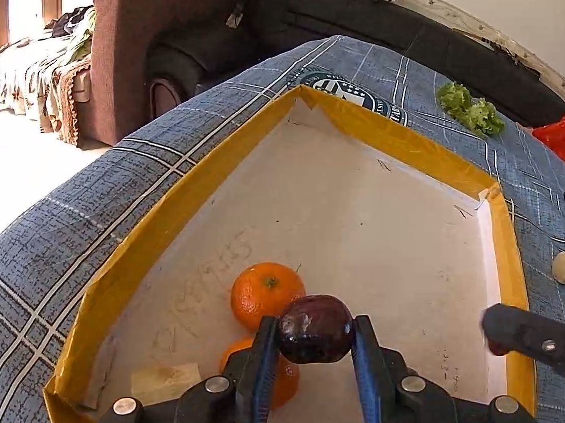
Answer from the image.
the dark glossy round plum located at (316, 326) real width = 2.7 centimetres
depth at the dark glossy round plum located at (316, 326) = 10.8 centimetres
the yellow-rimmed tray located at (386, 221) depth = 24.3 centimetres
